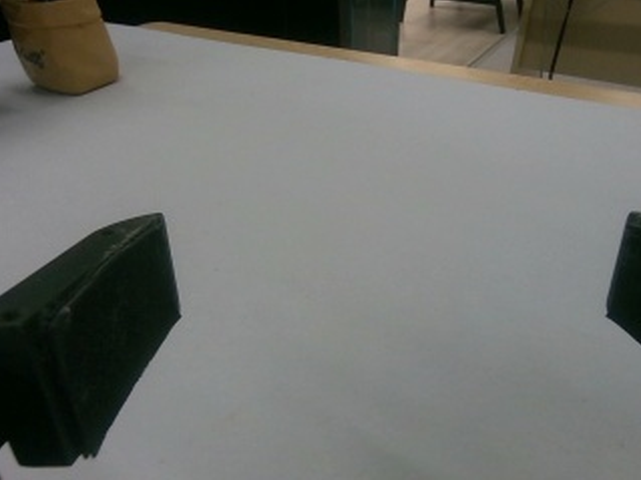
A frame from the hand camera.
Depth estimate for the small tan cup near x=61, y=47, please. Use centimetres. 40
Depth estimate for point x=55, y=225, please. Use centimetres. 26
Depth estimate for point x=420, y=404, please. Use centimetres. 16
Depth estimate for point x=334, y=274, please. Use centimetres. 21
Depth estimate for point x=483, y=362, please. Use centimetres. 17
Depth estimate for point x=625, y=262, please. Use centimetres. 8
